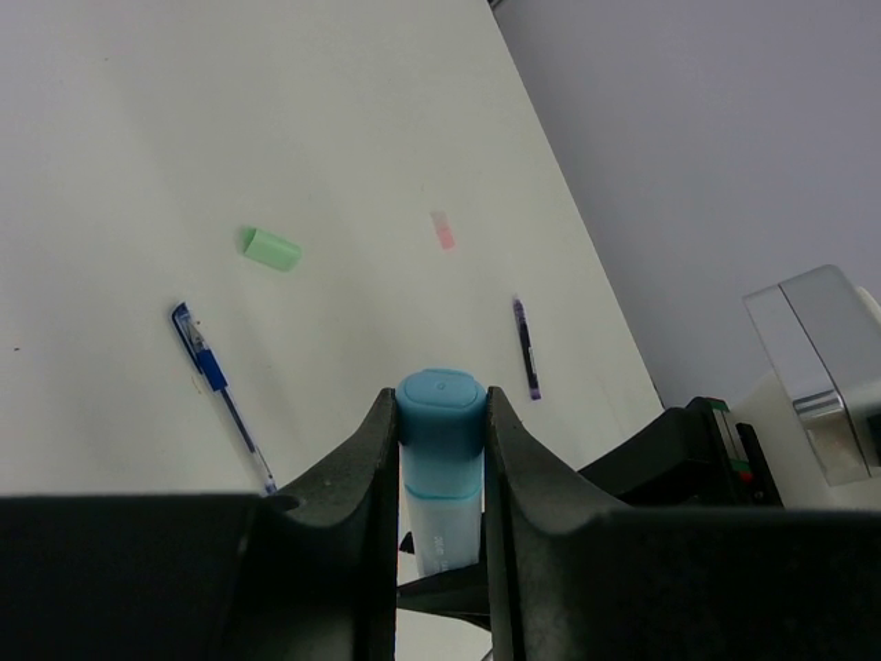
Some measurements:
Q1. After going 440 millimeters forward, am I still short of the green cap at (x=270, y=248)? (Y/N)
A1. N

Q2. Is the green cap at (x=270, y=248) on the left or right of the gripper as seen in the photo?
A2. left

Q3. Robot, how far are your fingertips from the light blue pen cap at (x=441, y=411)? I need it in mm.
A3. 14 millimeters

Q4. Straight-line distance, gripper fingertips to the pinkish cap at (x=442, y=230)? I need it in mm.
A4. 446 millimeters

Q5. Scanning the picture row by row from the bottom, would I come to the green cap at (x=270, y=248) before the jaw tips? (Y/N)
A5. N

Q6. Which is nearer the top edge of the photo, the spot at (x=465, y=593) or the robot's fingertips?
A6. the robot's fingertips

